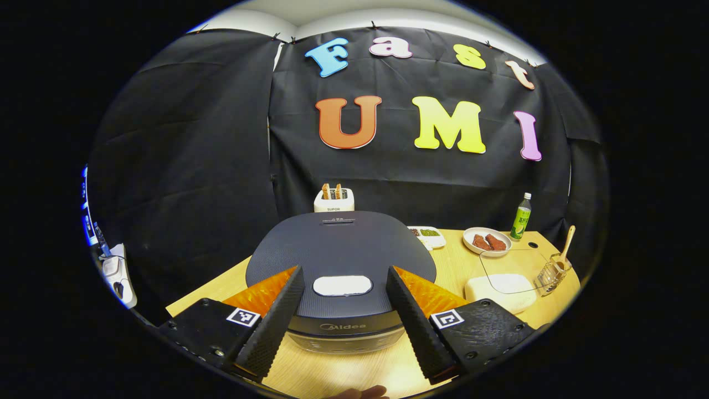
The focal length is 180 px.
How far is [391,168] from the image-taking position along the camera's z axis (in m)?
0.77

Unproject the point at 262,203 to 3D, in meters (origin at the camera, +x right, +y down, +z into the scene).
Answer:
(-0.483, 0.006, 0.832)

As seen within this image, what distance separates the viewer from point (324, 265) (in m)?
0.16

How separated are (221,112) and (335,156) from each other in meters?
0.64

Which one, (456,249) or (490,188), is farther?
(490,188)

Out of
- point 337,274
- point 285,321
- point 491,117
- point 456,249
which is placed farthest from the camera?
point 491,117

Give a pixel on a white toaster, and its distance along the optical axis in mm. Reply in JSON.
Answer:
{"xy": [334, 200], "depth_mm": 522}

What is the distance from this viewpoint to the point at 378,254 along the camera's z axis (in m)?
0.17

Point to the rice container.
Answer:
[501, 291]

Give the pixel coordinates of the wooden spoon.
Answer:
(566, 244)

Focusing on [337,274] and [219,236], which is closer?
[337,274]

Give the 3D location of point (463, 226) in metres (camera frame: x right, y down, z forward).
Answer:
(0.533, 0.139, 0.750)

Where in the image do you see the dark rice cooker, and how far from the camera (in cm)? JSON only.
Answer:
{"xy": [340, 249], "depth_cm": 18.4}

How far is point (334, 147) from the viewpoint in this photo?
2.578 feet

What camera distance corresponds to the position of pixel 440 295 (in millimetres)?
87

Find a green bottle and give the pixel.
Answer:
(519, 209)

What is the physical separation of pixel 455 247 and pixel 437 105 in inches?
27.79

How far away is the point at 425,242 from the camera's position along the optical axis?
1.780 feet

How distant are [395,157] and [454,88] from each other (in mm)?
534

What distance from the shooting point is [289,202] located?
89.7cm

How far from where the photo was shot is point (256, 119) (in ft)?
2.30

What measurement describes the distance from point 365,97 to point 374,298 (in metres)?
0.87

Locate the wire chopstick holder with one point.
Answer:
(548, 274)
